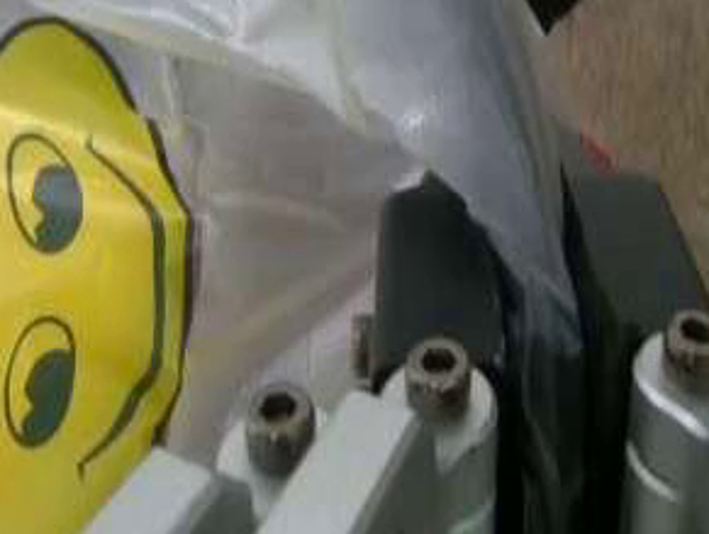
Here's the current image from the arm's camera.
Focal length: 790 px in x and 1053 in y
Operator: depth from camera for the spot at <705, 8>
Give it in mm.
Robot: Around 450 millimetres.
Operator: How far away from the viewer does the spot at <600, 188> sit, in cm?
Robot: Around 11.1 centimetres.
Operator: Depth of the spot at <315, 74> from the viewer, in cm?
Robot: Around 12.0 centimetres.
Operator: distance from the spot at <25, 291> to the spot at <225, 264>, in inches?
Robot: Around 2.0 inches.
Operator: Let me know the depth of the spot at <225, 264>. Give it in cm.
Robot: Around 17.3 centimetres.
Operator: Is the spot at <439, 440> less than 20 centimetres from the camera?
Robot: Yep.
